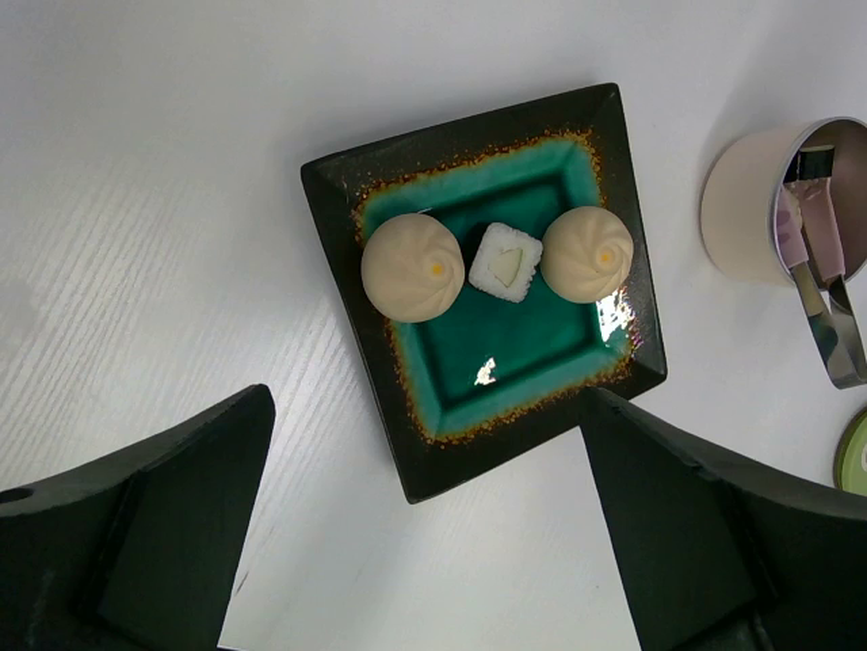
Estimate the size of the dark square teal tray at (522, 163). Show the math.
Real span ≈ 20.5 cm
Opposite edges: (455, 120), (554, 435)
Span in the image = √((554 - 455)² + (435 - 120)²) = 330 px
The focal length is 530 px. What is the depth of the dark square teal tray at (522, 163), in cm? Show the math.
Distance from the camera = focal length × real span / span in the image = 530 × 20.5 / 330 = 32.9 cm
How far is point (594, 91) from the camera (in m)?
0.316
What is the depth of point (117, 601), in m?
0.076
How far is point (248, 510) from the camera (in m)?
0.130
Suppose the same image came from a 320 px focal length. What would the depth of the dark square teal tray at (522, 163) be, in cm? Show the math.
Distance from the camera = focal length × real span / span in the image = 320 × 20.5 / 330 = 19.9 cm
